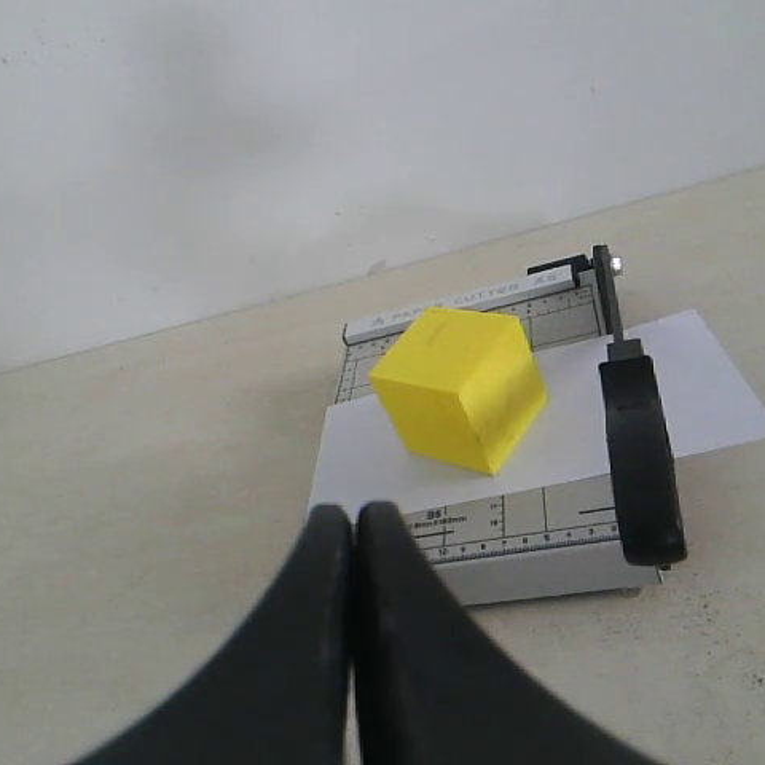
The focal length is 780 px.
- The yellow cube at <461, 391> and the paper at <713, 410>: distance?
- about 5.8 inches
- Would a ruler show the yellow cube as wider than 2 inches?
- yes
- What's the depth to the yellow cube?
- about 14.8 inches
